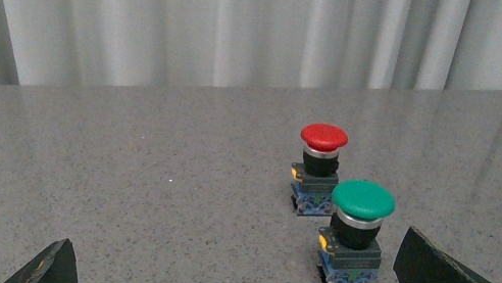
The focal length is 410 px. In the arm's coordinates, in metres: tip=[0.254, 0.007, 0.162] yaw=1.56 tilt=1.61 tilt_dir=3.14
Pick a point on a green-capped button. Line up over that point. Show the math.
Green-capped button: at (363, 200)
Where the gripper would land: below the image
Offset right in the image ≈ 0.102 m
Offset up in the image ≈ 0.138 m
Image right, in the arm's axes = (cos(yaw), sin(yaw)) = (cos(1.56), sin(1.56)) = (0.011, 1.000)
Image up, in the arm's axes = (-sin(yaw), cos(yaw)) = (-1.000, 0.011)
Move = offset right × image right + offset up × image up = 0.102 × (0.011, 1.000) + 0.138 × (-1.000, 0.011) = (-0.137, 0.104) m
Target = tip + move = (0.254, 0.007) + (-0.137, 0.104) = (0.117, 0.111) m
Distance to move = √((-0.137)² + 0.104²) = 0.172 m
Lined up already (within 0.02 m)? 0.172 ≥ 0.02, so no
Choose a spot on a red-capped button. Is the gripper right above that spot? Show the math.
Red-capped button: at (322, 137)
Where the gripper would land: below the image
Offset right in the image ≈ 0.101 m
Offset up in the image ≈ 0.229 m
Image right, in the arm's axes = (cos(yaw), sin(yaw)) = (cos(1.56), sin(1.56)) = (0.011, 1.000)
Image up, in the arm's axes = (-sin(yaw), cos(yaw)) = (-1.000, 0.011)
Move = offset right × image right + offset up × image up = 0.101 × (0.011, 1.000) + 0.229 × (-1.000, 0.011) = (-0.228, 0.104) m
Target = tip + move = (0.254, 0.007) + (-0.228, 0.104) = (0.026, 0.111) m
Distance to move = √((-0.228)² + 0.104²) = 0.251 m
Lined up (within 0.02 m)? 0.251 ≥ 0.02, so no
